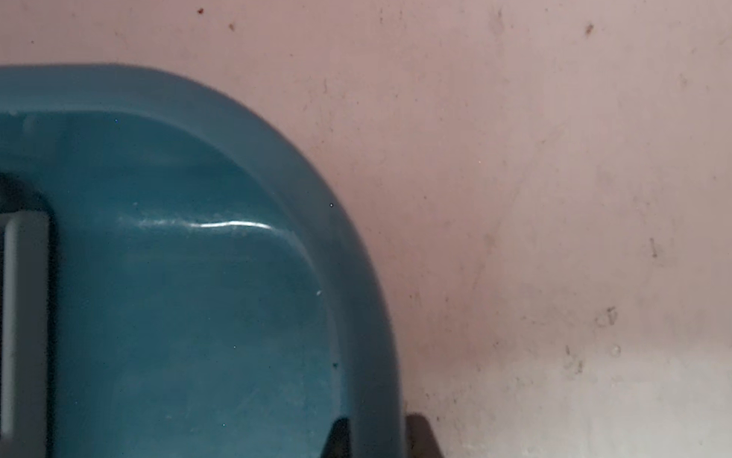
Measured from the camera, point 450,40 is 139 mm away.
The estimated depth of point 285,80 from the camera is 147 mm.
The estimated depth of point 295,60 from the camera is 146 mm.
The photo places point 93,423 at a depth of 152 mm.
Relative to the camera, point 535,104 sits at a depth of 136 mm.
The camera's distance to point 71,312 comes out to 148 mm.
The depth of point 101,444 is 152 mm.
